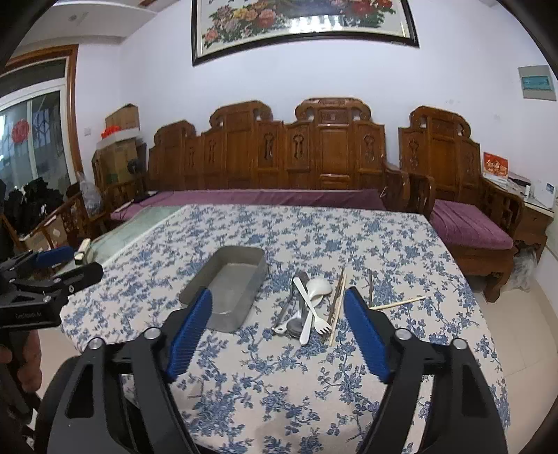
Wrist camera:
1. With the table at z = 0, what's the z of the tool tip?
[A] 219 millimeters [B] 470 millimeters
[A] 219 millimeters
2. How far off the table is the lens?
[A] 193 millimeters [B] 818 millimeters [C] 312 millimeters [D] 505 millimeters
[C] 312 millimeters
